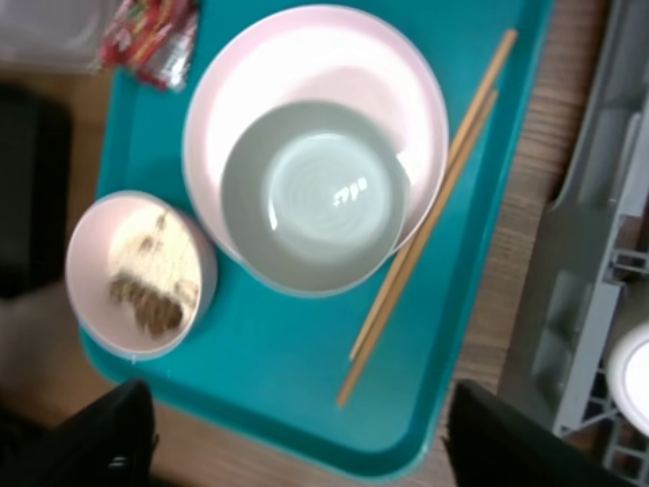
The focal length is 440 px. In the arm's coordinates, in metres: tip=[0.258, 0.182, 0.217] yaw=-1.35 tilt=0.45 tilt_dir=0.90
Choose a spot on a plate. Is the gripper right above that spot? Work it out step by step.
Plate: at (322, 53)
Going straight down, the gripper lands at: (391, 267)
Error right in the picture ~ -0.049 m
Error up in the picture ~ 0.146 m
Picture right, in the arm's axes = (cos(yaw), sin(yaw)) = (cos(-1.35), sin(-1.35)) = (0.219, -0.976)
Picture up, in the arm's axes = (-sin(yaw), cos(yaw)) = (0.976, 0.219)
Move = error right * picture right + error up * picture up = -0.049 * (0.219, -0.976) + 0.146 * (0.976, 0.219) = (0.132, 0.080) m
Goal = tip + move = (0.258, 0.182) + (0.132, 0.080) = (0.390, 0.262) m
Length of the move = sqrt(0.132**2 + 0.080**2) = 0.154 m
Lined up (within 0.02 m)? 0.154 >= 0.02, so no
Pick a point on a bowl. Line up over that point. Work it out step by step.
Bowl: at (313, 180)
Going straight down, the gripper lands at: (391, 267)
Error right in the picture ~ -0.056 m
Error up in the picture ~ 0.060 m
Picture right, in the arm's axes = (cos(yaw), sin(yaw)) = (cos(-1.35), sin(-1.35)) = (0.219, -0.976)
Picture up, in the arm's axes = (-sin(yaw), cos(yaw)) = (0.976, 0.219)
Move = error right * picture right + error up * picture up = -0.056 * (0.219, -0.976) + 0.060 * (0.976, 0.219) = (0.046, 0.068) m
Goal = tip + move = (0.258, 0.182) + (0.046, 0.068) = (0.304, 0.250) m
Length of the move = sqrt(0.046**2 + 0.068**2) = 0.082 m
Lined up before moving (within 0.02 m)? 0.082 >= 0.02, so no
